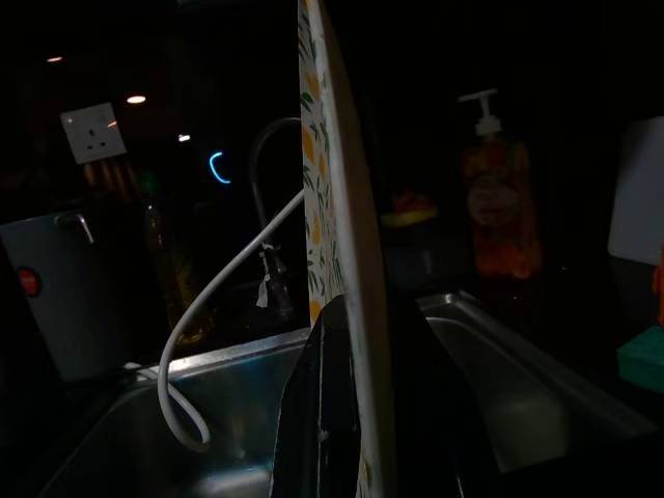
Operator: depth from camera for pixel (139, 394)
Options: 12.9 inches | 42.1 inches | 23.3 inches | 7.1 inches
Robot: 23.3 inches
Operator: How far is pixel (233, 398) from me, looking through this camera?
Options: 24.4 inches | 12.6 inches
Robot: 24.4 inches
Operator: Can you measure pixel (464, 303) to pixel (164, 363)?
Options: 8.0 inches | 16.0 inches
Robot: 16.0 inches
Operator: Please verify whether the lens is less than 44 inches from pixel (248, 467).
Options: Yes | No
Robot: Yes
Operator: I'm trying to figure out if pixel (464, 303) or pixel (582, 422) is closer to the camera. Which?
Options: pixel (582, 422) | pixel (464, 303)
Robot: pixel (582, 422)
